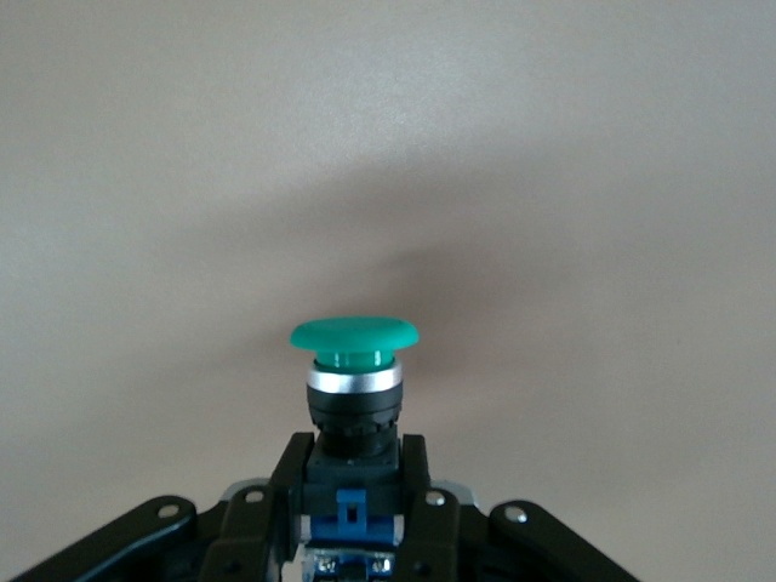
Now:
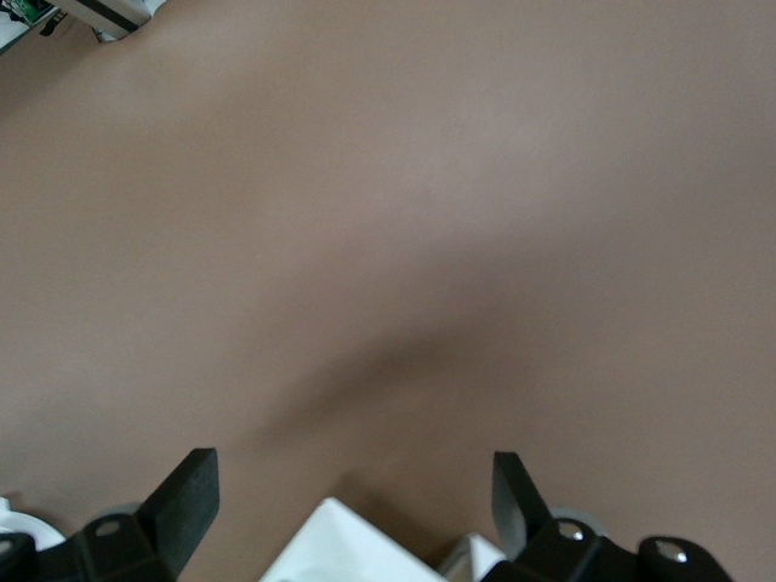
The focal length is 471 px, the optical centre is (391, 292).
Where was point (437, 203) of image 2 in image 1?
[130, 268]
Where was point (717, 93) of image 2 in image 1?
[510, 185]
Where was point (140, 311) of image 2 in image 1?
out of view
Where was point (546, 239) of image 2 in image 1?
[276, 337]
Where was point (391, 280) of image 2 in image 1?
[69, 359]
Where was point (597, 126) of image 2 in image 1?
[352, 200]
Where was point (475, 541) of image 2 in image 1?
out of view
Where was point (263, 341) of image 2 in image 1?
out of view
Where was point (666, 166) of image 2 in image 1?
[436, 268]
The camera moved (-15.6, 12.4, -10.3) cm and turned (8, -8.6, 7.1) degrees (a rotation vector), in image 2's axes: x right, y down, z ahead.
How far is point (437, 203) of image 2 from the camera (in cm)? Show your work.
Match in image 1: (130, 268)
Lens distortion: small
With the camera's turn undone = (130, 268) rotated by (-8, 8.6, -7.1) degrees = (217, 360)
Parallax in x = 217 − 437 = -220 px
Pixels from centre = 217 − 391 = -174 px
Depth = (focal length × move right − pixels from centre × move ahead) / parallax = (471 × (-15.6) − (-174) × (-10.3)) / (-220) = (-7347.6 − 1792.2) / (-220) = -9139.8 / (-220) = 41.5 cm
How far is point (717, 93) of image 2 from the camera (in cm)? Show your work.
Match in image 1: (510, 185)
Lens distortion: small
With the camera's turn undone = (510, 185) rotated by (-8, 8.6, -7.1) degrees = (574, 230)
Parallax in x = 574 − 717 = -143 px
Pixels from centre = 574 − 391 = 183 px
Depth = (focal length × move right − pixels from centre × move ahead) / parallax = (471 × (-15.6) − 183 × (-10.3)) / (-143) = (-7347.6 − (-1884.9)) / (-143) = -5462.7 / (-143) = 38.2 cm
